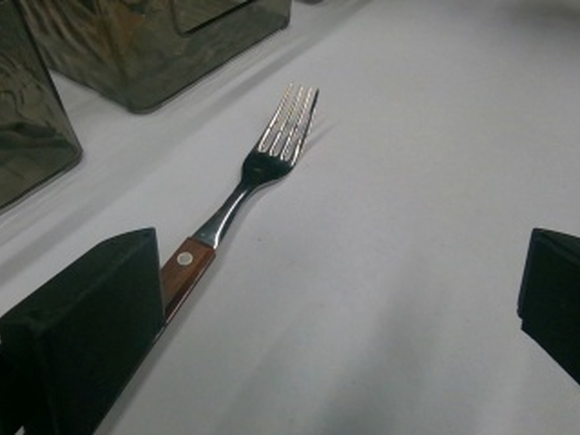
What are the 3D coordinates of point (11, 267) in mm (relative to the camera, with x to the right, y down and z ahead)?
(-107, 19, 155)

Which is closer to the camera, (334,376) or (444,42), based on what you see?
(334,376)

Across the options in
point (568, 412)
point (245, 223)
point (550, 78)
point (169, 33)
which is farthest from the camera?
point (550, 78)

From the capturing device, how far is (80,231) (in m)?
0.167

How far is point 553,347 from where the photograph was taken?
0.077m

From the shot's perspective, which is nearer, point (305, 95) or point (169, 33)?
point (169, 33)

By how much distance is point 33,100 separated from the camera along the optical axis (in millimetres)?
160

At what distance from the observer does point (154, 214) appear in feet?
0.572

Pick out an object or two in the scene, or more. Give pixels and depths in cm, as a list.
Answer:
- fork (260, 171): 19.2 cm

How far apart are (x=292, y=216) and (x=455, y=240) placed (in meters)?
0.074

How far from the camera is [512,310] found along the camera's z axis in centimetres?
15.3

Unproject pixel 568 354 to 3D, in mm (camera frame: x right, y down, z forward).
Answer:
(54, 27, 74)

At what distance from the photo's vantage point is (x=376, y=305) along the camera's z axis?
15.2cm

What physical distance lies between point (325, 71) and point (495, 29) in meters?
0.172

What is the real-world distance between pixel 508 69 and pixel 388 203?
175mm

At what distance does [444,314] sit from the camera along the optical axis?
0.151 metres

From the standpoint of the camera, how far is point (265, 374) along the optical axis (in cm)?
13.3

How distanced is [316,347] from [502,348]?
70 mm
